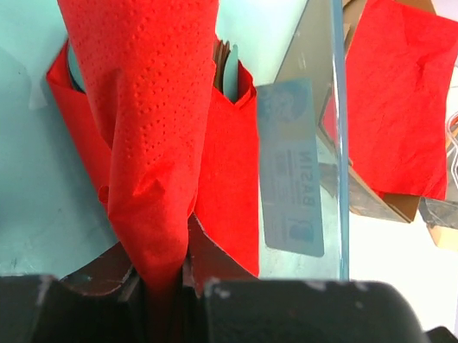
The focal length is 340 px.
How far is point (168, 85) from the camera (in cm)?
6.8
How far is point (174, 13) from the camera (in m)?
0.062
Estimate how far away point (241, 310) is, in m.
0.031
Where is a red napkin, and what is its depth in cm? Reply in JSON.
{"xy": [403, 50], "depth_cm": 37.0}
